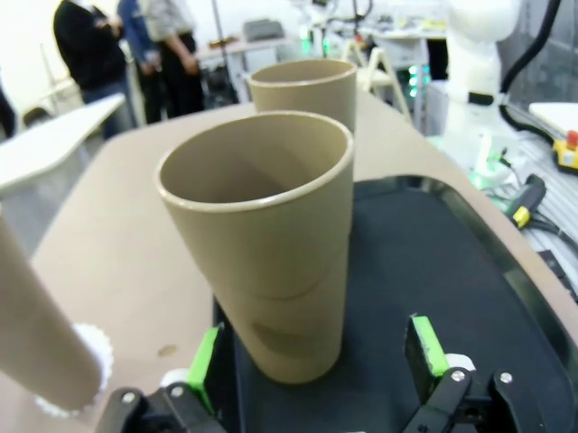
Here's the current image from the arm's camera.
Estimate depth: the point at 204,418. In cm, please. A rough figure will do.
7 centimeters

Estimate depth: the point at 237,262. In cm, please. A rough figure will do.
12 centimeters

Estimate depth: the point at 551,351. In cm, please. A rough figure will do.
18 centimeters

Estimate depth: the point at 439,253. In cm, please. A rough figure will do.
29 centimeters

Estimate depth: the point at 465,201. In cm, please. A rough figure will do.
32 centimeters

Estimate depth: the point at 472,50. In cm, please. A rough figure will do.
49 centimeters

